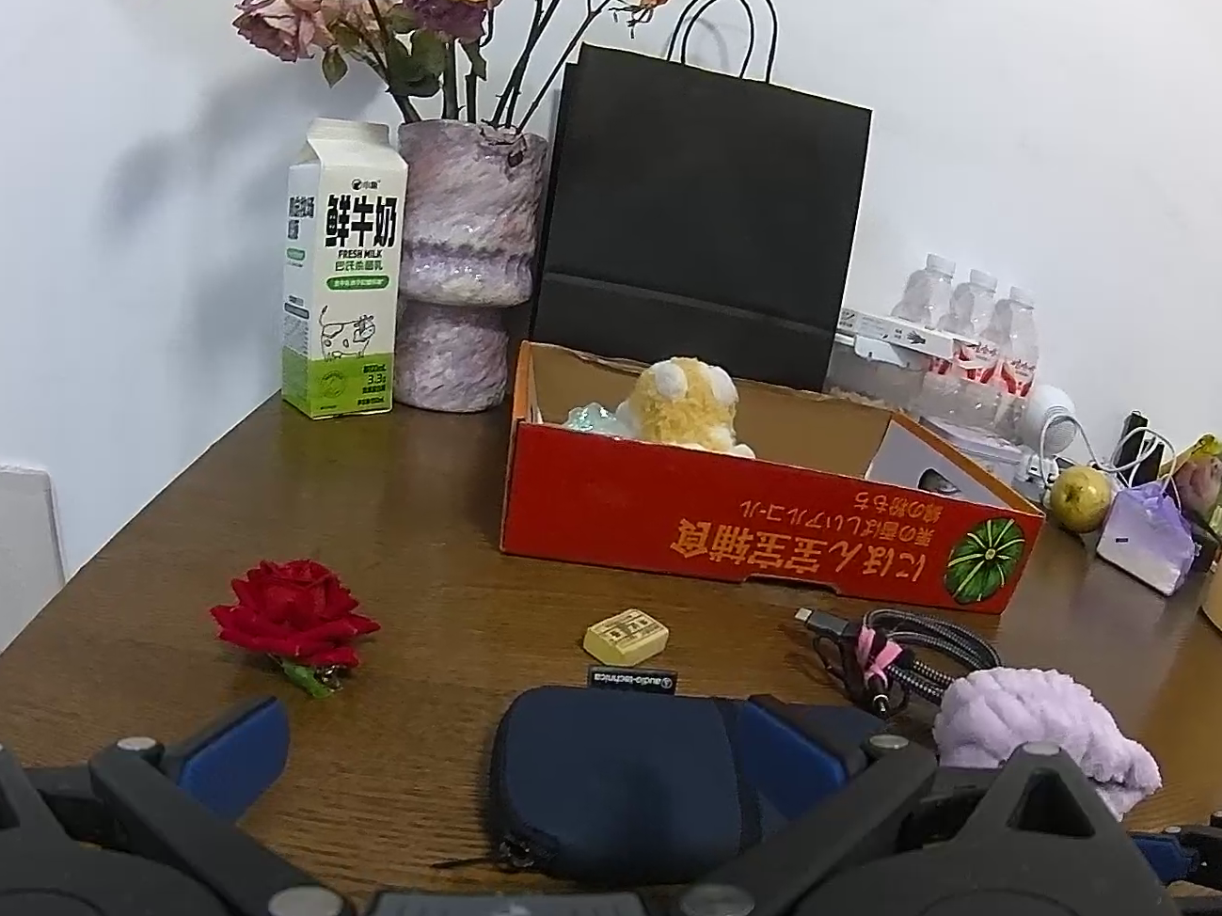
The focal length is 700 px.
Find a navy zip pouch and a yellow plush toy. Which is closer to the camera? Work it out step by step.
Navy zip pouch: at (625, 781), depth ≈ 18.4 cm
Yellow plush toy: at (681, 404), depth ≈ 37.3 cm
Comparison: 18.4 < 37.3
Closer: navy zip pouch
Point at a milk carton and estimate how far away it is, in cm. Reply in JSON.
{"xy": [342, 277], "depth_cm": 48.0}
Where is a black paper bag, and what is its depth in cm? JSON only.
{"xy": [705, 212], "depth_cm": 50.3}
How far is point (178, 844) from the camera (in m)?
0.067
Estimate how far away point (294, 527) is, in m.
0.357
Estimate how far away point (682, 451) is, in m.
0.323
